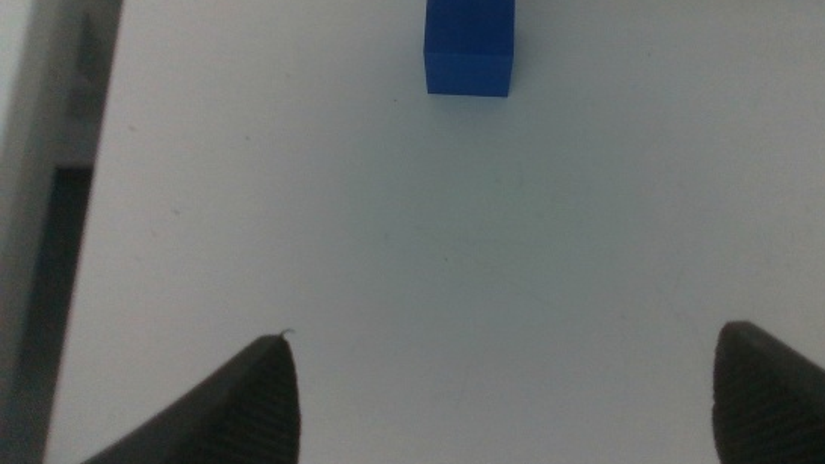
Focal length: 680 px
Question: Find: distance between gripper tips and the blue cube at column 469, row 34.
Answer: 28.2 cm.

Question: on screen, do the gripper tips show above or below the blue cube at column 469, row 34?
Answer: Below.

